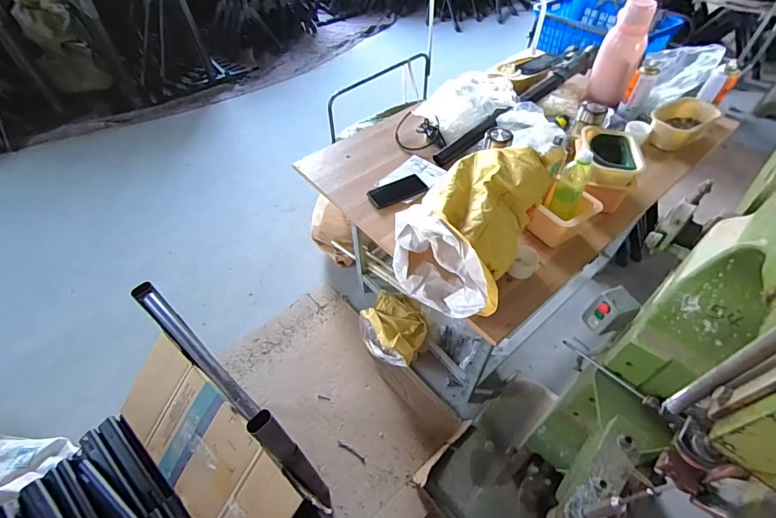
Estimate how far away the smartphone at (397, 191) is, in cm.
110.3
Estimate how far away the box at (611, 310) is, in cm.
70.4
